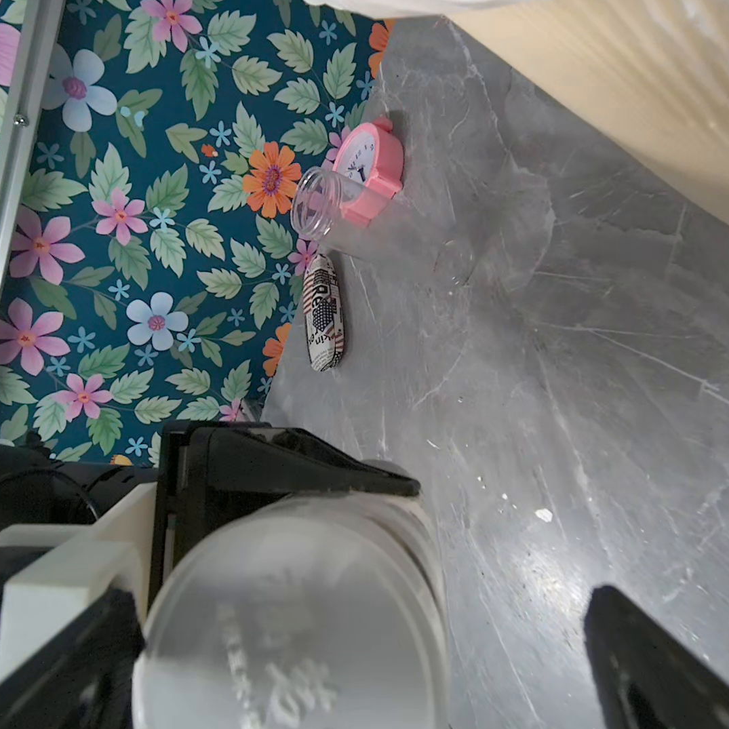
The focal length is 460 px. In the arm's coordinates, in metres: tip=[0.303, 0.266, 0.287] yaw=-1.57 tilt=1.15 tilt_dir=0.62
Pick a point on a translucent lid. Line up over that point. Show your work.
Translucent lid: pixel (293, 666)
Spot straight below the gripper: (350, 612)
Offset right in the image ≈ -0.002 m
Offset up in the image ≈ -0.008 m
Image right, in the arm's axes = (cos(yaw), sin(yaw)) = (cos(-1.57), sin(-1.57)) = (0.001, -1.000)
Image up, in the arm's axes = (-sin(yaw), cos(yaw)) = (1.000, 0.001)
Move = offset right × image right + offset up × image up = -0.002 × (0.001, -1.000) + (-0.008) × (1.000, 0.001) = (-0.008, 0.002) m
New position = tip + move = (0.303, 0.266) + (-0.008, 0.002) = (0.295, 0.268) m
Distance to move = √((-0.008)² + 0.002²) = 0.008 m
Lined up to begin with (within 0.02 m)? 0.008 < 0.02, so yes
